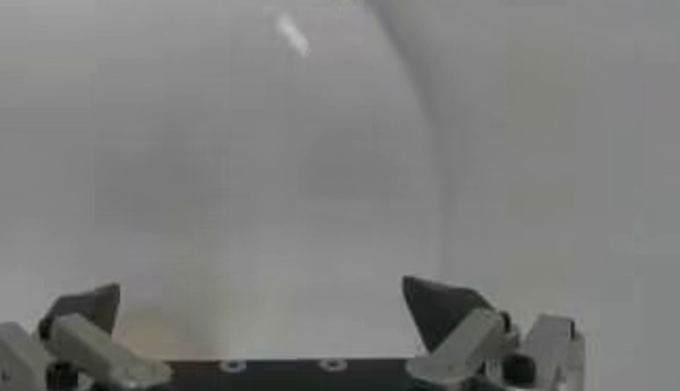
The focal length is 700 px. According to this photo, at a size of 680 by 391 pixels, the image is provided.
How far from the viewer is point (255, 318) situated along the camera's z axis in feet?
1.140

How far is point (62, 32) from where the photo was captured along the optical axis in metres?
0.305

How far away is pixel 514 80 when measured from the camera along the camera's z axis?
15.87 inches

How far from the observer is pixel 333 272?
36.0 cm

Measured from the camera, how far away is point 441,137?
38.7 cm

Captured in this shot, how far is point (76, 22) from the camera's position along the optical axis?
0.307 m

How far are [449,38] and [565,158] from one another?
0.319 ft

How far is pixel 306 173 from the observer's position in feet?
1.159

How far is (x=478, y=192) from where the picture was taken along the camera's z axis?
15.60 inches

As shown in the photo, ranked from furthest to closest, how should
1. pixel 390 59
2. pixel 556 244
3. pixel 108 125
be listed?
pixel 556 244
pixel 390 59
pixel 108 125

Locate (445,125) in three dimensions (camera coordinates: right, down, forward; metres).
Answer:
(0.056, -0.039, 0.388)

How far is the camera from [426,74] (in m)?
0.383

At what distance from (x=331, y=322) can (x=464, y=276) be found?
0.267 feet

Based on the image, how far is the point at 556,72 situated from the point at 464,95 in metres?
0.061

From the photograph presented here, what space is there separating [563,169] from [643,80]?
77 mm

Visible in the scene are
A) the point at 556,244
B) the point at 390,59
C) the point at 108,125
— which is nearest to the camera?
the point at 108,125

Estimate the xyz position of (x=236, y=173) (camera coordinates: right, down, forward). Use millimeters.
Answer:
(-52, -11, 342)

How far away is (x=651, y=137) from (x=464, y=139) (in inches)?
4.88

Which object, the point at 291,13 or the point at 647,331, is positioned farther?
the point at 647,331

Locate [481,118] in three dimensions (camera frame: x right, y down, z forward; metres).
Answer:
(0.076, -0.043, 0.396)

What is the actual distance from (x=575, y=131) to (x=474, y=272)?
102 millimetres

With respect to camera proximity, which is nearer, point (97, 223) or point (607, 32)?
point (97, 223)
